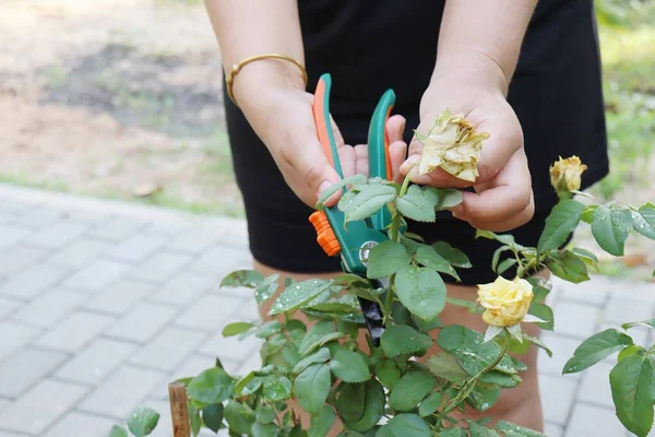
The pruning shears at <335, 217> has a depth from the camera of 102 centimetres.
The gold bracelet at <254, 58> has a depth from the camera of 115 centimetres.
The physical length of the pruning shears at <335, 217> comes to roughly 20 centimetres.
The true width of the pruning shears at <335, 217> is 5 centimetres.
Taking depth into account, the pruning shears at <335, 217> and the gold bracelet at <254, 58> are 19 centimetres apart.
